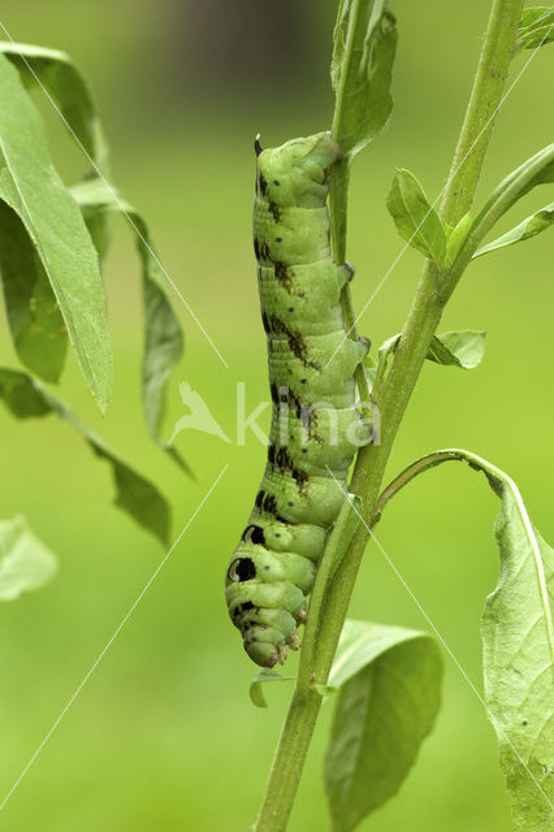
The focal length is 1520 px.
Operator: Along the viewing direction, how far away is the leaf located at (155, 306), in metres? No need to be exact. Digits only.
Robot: 0.22
